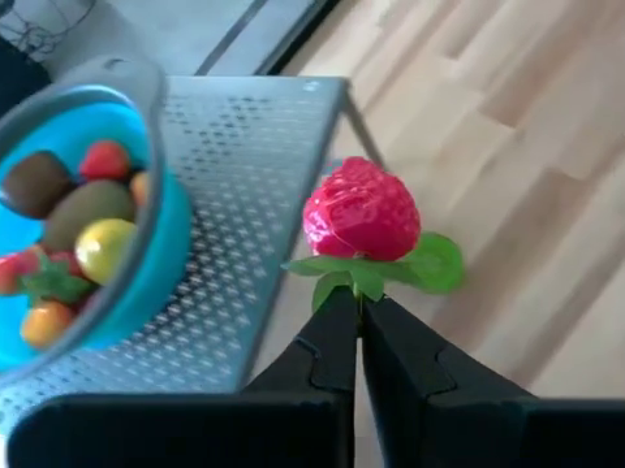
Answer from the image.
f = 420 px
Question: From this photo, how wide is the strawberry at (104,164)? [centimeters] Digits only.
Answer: 3.0

